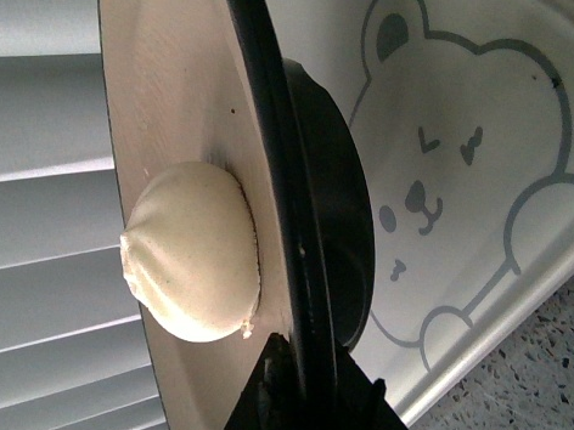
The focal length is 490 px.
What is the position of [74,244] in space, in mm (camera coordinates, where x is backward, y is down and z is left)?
(-472, 30, 214)

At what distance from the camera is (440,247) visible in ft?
0.498

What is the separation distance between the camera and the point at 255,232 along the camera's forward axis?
13.9cm

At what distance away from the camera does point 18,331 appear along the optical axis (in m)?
0.543

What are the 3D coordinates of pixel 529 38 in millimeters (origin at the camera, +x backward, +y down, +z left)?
(-113, -39, -54)

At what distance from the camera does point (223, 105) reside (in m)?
0.154

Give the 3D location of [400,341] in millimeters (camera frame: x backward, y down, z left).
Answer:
(-176, 46, -41)

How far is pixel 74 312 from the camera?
22.32 inches

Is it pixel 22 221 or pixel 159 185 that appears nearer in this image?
pixel 159 185

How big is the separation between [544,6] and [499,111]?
25 mm

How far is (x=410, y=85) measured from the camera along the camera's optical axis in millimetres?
153

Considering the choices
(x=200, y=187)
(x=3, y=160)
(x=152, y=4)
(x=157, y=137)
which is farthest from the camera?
(x=3, y=160)

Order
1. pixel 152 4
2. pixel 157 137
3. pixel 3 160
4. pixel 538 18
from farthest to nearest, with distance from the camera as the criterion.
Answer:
pixel 3 160 > pixel 157 137 > pixel 152 4 > pixel 538 18

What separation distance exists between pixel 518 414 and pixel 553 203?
0.060 metres

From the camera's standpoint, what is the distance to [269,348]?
0.089 m

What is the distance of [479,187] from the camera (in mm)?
135

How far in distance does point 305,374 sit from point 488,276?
82mm

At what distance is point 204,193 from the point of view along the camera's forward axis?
13.9cm

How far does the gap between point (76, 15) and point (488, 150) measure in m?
0.290

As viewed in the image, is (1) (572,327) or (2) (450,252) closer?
(1) (572,327)

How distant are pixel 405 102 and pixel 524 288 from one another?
6.6 centimetres

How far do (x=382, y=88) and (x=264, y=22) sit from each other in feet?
0.348

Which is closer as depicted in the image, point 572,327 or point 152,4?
point 572,327
